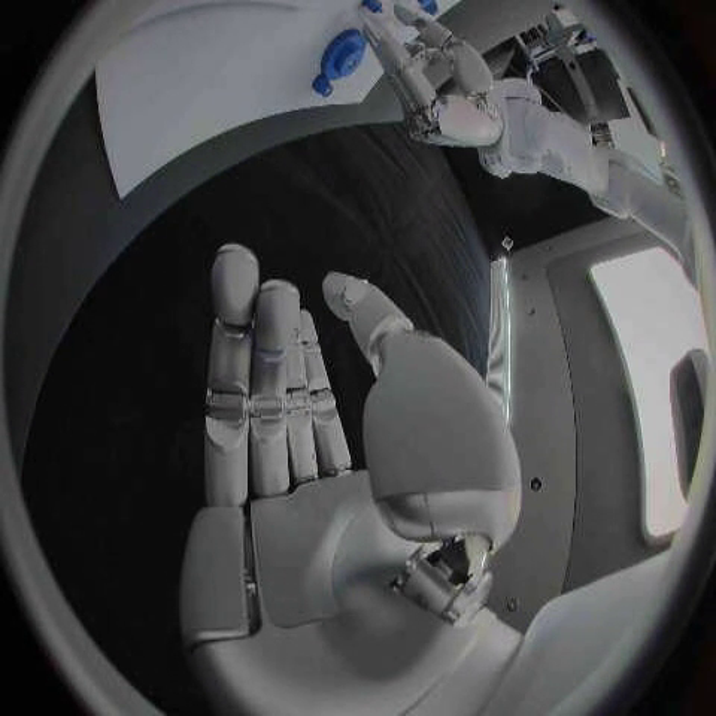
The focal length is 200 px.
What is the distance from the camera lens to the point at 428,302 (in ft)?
3.79

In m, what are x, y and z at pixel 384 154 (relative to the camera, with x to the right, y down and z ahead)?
(0.197, -1.022, 1.009)

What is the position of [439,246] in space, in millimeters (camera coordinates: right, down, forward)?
(646, -662, 1335)

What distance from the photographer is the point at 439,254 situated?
132.0cm

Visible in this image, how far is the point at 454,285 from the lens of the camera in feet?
4.76

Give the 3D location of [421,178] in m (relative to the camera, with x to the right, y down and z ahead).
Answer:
(0.543, -1.136, 1.297)

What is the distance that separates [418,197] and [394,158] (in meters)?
0.28

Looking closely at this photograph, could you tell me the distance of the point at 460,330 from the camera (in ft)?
4.75

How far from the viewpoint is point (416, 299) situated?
3.496ft

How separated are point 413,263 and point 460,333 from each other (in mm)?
673

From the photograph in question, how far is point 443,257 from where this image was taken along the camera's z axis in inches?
53.75

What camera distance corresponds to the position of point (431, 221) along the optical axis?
1.31 m

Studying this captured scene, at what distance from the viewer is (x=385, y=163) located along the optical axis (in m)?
1.01

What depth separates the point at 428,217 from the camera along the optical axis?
128.2 cm
